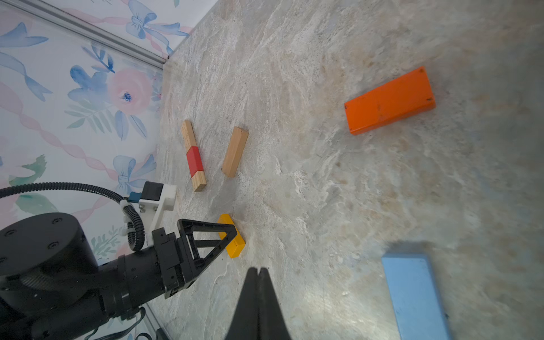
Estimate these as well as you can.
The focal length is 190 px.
TCP approach distance the light blue block - 2.6cm.
the light blue block offset left or right of the jaws - Right by 11.4cm.
